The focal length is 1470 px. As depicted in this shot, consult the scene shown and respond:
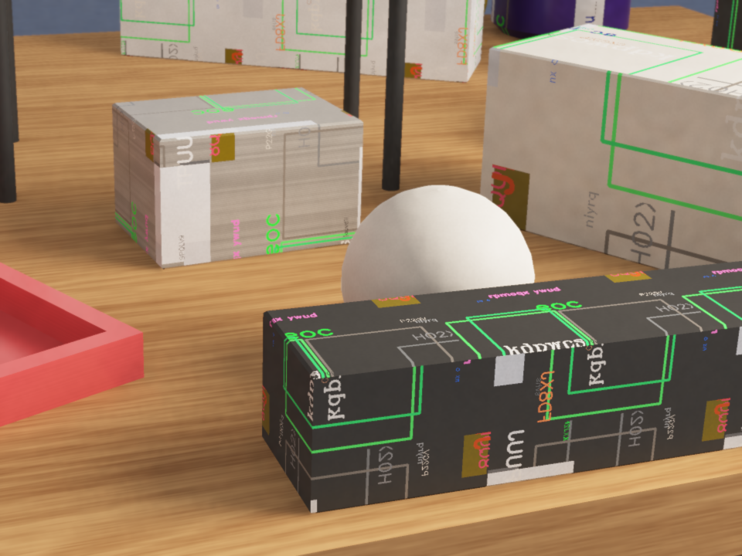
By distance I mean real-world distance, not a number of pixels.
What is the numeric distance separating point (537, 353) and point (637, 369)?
30 mm

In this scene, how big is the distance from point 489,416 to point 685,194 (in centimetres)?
17.9

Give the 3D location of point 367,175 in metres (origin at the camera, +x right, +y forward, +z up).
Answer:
(-0.001, 0.627, 0.044)

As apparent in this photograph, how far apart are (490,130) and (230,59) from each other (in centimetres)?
28.5

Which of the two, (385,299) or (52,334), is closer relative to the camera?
(385,299)

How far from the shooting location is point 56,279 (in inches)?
19.79

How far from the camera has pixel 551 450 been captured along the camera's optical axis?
0.379 m

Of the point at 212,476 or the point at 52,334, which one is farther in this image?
the point at 52,334

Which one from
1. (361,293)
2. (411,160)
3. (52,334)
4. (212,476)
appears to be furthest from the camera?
(411,160)

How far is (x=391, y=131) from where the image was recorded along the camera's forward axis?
599 millimetres

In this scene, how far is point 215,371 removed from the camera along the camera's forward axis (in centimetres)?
43.7

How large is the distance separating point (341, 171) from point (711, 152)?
13.1 cm

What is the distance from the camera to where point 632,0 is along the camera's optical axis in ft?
14.741

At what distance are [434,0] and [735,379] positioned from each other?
1.404 feet

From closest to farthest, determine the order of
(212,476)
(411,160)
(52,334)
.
(212,476)
(52,334)
(411,160)

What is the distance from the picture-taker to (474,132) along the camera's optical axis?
69.8 cm

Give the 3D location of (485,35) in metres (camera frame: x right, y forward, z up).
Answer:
(0.071, 0.913, 0.151)

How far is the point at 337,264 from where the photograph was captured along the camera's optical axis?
52.5 centimetres

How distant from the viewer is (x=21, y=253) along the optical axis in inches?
20.65

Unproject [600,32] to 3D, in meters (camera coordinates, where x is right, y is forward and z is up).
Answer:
(0.091, 0.588, 0.098)

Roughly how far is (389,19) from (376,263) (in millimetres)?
199

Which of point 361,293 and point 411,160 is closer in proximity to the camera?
point 361,293

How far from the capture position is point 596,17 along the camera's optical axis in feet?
2.911
